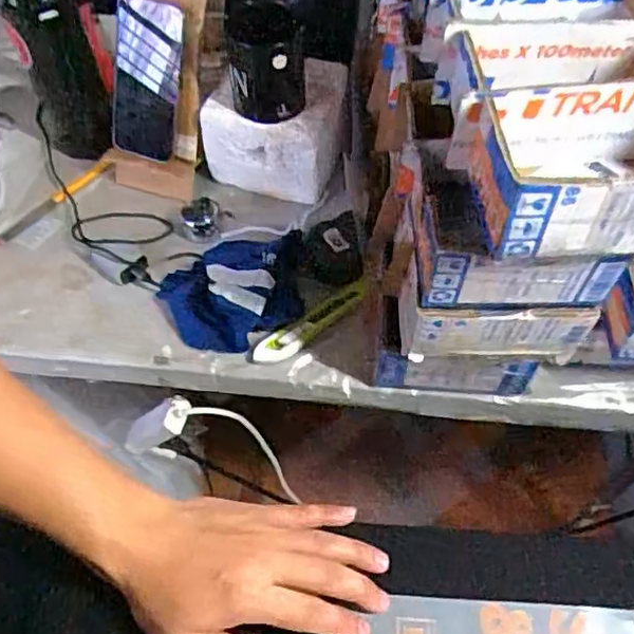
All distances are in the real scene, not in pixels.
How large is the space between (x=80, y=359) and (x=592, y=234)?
515 mm

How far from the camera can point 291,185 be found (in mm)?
793

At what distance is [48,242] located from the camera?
77.5cm

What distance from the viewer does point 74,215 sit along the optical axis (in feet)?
2.692

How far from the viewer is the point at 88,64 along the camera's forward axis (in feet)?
2.461

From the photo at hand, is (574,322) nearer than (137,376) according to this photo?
Yes

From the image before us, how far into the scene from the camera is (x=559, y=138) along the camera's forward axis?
1.550ft

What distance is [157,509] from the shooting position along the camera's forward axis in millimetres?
414

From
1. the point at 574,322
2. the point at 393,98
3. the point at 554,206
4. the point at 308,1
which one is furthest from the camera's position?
the point at 308,1

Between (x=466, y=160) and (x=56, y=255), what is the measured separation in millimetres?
502

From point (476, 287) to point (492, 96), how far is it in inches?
5.70

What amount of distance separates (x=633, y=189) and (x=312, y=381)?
1.235 feet

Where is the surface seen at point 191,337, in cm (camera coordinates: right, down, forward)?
(-13.2, 2.2, 70.0)

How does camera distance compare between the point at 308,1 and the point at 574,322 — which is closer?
the point at 574,322

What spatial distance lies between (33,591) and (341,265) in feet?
1.461

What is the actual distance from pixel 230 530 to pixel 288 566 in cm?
4.3

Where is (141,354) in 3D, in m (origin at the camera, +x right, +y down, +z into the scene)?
(-0.183, 0.039, 0.690)

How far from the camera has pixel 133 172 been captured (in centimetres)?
79.7

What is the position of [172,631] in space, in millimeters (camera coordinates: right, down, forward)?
(-85, 185, 389)

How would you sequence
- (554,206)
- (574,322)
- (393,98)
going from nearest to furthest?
(554,206)
(574,322)
(393,98)

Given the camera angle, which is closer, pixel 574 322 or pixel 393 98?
pixel 574 322

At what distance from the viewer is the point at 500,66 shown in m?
0.506

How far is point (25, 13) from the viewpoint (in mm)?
703
